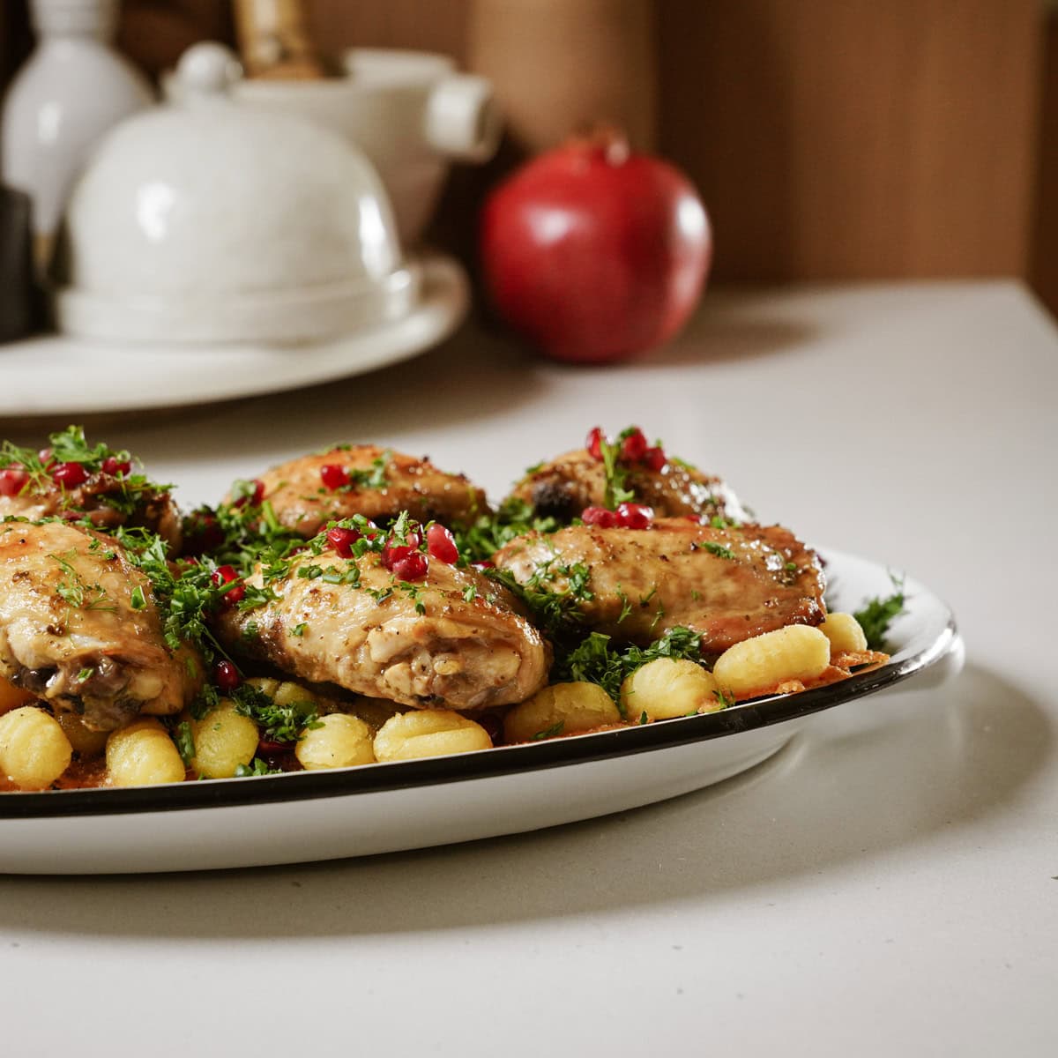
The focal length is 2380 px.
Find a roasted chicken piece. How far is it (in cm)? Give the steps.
Location: (673, 578)
Edges: (498, 566), (822, 588)
Apparent size = √((822 − 498)² + (588 − 566)²) = 325 px
True size ≈ 8.3 cm
Distance = focal length × true size / apparent size = 2380 × 8.3 / 325 = 60.8 cm
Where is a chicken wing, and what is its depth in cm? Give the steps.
Location: (392, 633)
Edges: (224, 614), (548, 658)
Apparent size = √((548 − 224)² + (658 − 614)²) = 327 px
True size ≈ 7.8 cm
Distance = focal length × true size / apparent size = 2380 × 7.8 / 327 = 56.8 cm
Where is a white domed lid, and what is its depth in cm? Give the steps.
Location: (227, 226)
Edges: (69, 212), (396, 238)
Apparent size = √((396 − 69)² + (238 − 212)²) = 328 px
True size ≈ 14.0 cm
Distance = focal length × true size / apparent size = 2380 × 14.0 / 328 = 101.6 cm
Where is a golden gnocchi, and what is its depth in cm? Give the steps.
Location: (772, 659)
Edges: (714, 676), (830, 642)
Apparent size = √((830 − 714)² + (676 − 642)²) = 121 px
True size ≈ 2.9 cm
Distance = focal length × true size / apparent size = 2380 × 2.9 / 121 = 57.0 cm
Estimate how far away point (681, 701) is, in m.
0.571
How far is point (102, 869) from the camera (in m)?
0.547
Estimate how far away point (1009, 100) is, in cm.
137.0
